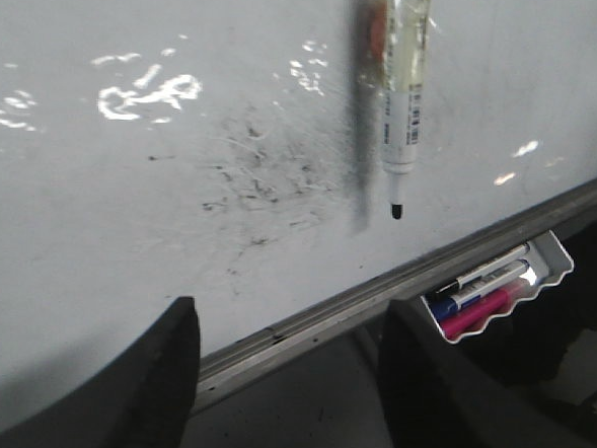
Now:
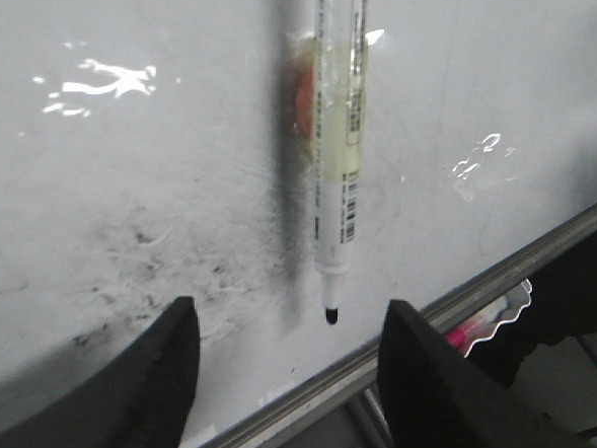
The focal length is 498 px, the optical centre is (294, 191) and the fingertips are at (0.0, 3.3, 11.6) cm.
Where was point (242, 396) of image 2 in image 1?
[321, 282]
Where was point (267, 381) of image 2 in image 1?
[340, 273]
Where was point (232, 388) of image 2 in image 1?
[313, 273]
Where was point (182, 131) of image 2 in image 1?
[283, 49]
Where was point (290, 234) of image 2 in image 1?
[361, 147]
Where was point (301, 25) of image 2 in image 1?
out of view
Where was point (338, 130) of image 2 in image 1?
[407, 48]
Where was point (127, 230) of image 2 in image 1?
[242, 124]
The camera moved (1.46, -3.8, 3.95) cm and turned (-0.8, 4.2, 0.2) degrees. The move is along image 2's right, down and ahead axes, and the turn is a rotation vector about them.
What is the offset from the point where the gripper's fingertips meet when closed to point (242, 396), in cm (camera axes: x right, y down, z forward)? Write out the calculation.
Same point in image 1: (321, 282)
Lens distortion: small
Without the rotation = (321, 282) rotated by (0.8, -4.2, -0.2) degrees = (285, 275)
Parallax in y = 275 − 396 = -121 px
Pixels from centre = 275 − 191 = 84 px
Depth = (focal length × move down − pixels from centre × move ahead) ÷ parallax = (498 × (-3.8) − 84 × 3.95) ÷ (-121) = (-1892.4 − 331.8) ÷ (-121) = -2224.2 ÷ (-121) = 18.4 cm
Right of the camera = (x − centre x) × depth ÷ focal length = (242 − 294) × 18.4 ÷ 498 = -1.9 cm
Down from the camera = (y − centre y) × depth ÷ focal length = (396 − 191) × 18.4 ÷ 498 = 7.6 cm
From the fingertips = (right, down, depth) − fingertips = (-1.9, 7.6, 18.4) − (0.0, 3.3, 11.6) = (-1.9, 4.3, 6.8) cm
Between the fingers? no
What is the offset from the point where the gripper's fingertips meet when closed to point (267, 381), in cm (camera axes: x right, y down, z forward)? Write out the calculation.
Same point in image 1: (340, 273)
Lens distortion: small
Without the rotation = (340, 273) rotated by (0.8, -4.2, -0.2) degrees = (304, 265)
Parallax in y = 265 − 381 = -116 px
Pixels from centre = 265 − 191 = 74 px
Depth = (focal length × move down − pixels from centre × move ahead) ÷ parallax = (498 × (-3.8) − 74 × 3.95) ÷ (-116) = (-1892.4 − 292.3) ÷ (-116) = -2184.7 ÷ (-116) = 18.8 cm
Right of the camera = (x − centre x) × depth ÷ focal length = (267 − 294) × 18.8 ÷ 498 = -1.0 cm
Down from the camera = (y − centre y) × depth ÷ focal length = (381 − 191) × 18.8 ÷ 498 = 7.2 cm
From the fingertips = (right, down, depth) − fingertips = (-1.0, 7.2, 18.8) − (0.0, 3.3, 11.6) = (-1.0, 3.9, 7.2) cm
Between the fingers? no
